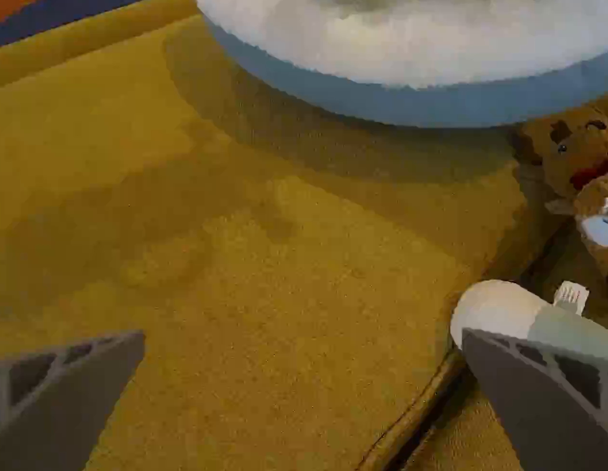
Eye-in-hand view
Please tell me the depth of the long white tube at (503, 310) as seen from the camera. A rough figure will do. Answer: Depth: 29 centimetres.
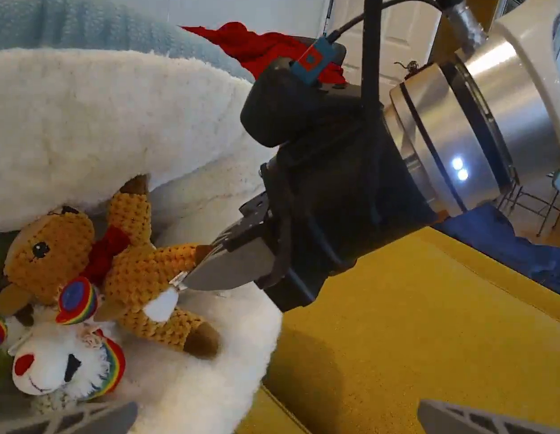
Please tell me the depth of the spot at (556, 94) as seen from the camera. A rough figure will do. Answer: Depth: 17 centimetres.
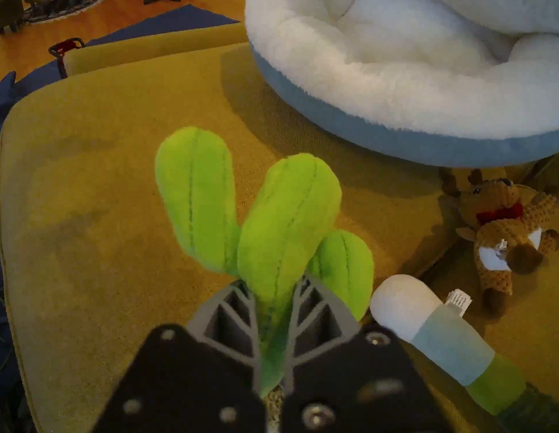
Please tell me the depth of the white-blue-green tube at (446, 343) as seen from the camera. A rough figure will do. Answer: Depth: 22 centimetres.
